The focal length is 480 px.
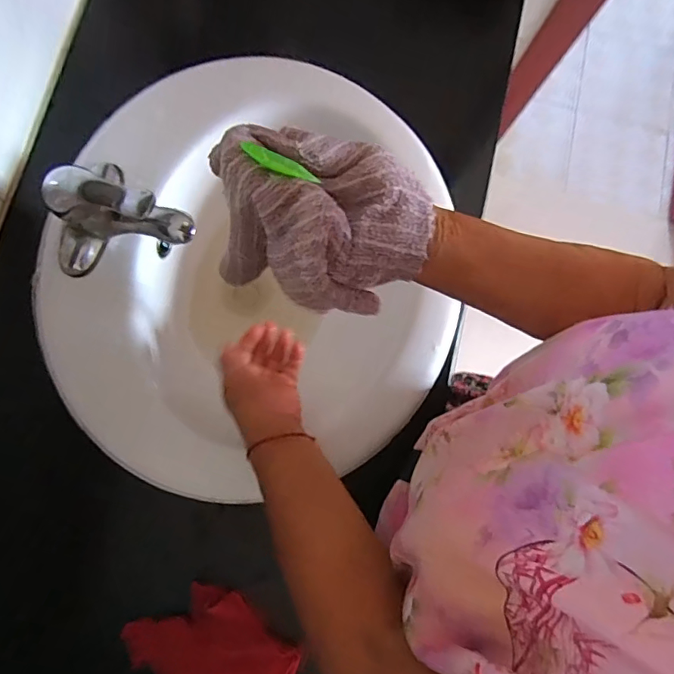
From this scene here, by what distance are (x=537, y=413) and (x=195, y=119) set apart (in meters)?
0.484

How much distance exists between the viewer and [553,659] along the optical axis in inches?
7.18

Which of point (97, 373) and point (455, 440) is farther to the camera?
point (97, 373)

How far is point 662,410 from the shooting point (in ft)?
0.725

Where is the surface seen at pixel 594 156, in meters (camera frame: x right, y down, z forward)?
(0.805, -0.565, 1.573)

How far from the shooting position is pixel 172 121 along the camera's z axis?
1.802 feet

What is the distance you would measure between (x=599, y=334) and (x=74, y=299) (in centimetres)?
48.1

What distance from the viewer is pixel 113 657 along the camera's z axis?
57.3cm

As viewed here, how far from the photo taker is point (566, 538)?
7.88 inches

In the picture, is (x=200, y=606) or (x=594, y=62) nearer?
(x=200, y=606)

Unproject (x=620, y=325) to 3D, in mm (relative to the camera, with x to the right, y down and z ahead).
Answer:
(158, -6, 277)

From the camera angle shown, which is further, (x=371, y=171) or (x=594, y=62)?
(x=594, y=62)

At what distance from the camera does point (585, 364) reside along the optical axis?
0.273 meters

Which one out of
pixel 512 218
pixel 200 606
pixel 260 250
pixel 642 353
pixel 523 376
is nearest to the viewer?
pixel 642 353

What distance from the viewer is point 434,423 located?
1.526 feet

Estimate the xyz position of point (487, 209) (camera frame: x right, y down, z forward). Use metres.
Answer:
(0.478, -0.403, 1.583)

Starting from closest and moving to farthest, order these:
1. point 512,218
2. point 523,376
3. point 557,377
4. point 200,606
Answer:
1. point 557,377
2. point 523,376
3. point 200,606
4. point 512,218

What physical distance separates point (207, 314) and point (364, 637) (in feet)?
1.345

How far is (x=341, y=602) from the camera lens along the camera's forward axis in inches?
12.94

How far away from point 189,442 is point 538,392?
34.3cm

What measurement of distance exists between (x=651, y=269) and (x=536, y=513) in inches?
9.47

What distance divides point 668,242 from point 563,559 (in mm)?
1733

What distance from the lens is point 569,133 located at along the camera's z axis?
5.222 ft
